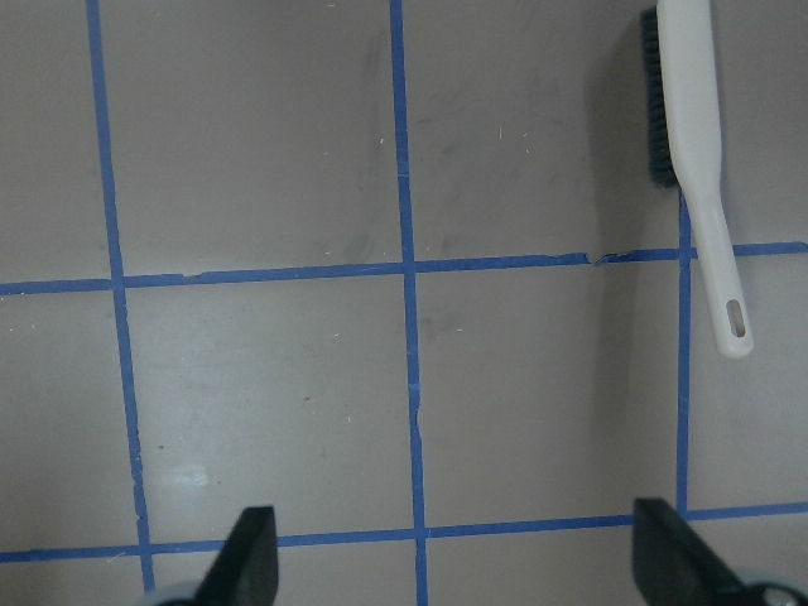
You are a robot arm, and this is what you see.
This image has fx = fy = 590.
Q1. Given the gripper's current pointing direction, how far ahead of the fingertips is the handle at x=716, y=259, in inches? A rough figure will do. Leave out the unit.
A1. 11

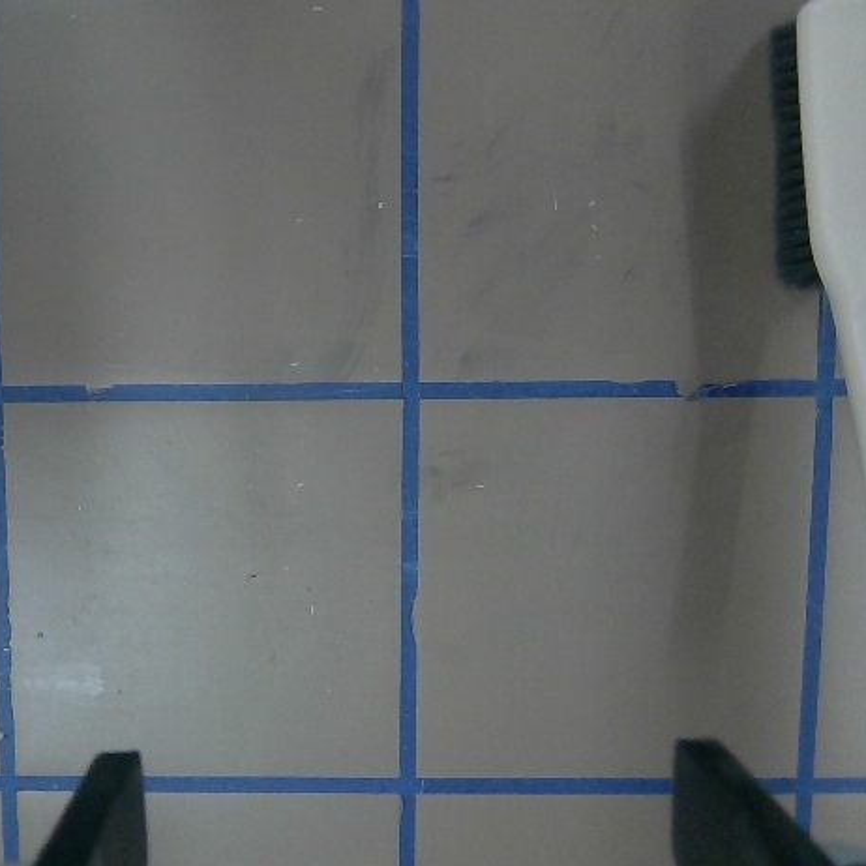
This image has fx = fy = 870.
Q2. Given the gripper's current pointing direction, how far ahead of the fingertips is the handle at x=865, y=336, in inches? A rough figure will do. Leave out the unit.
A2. 11

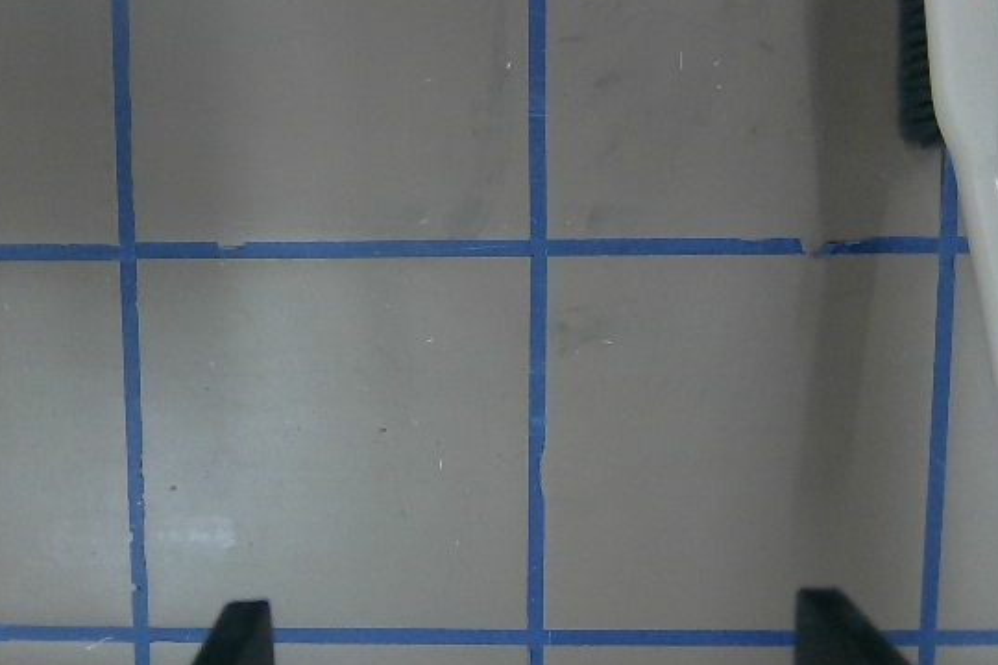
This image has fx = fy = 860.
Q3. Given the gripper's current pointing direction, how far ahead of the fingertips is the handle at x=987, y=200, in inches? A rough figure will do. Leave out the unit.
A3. 11

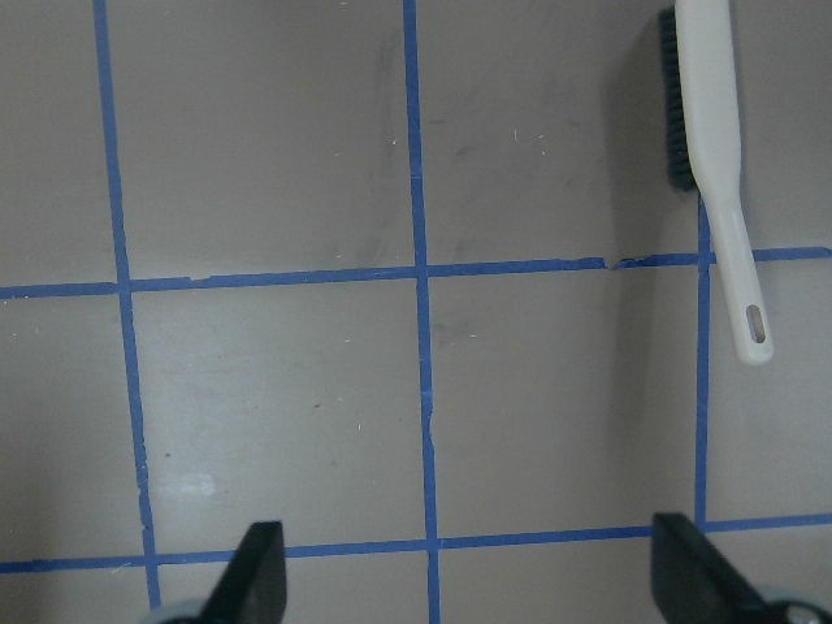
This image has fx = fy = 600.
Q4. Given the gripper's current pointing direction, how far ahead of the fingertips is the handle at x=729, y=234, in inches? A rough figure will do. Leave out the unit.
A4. 11

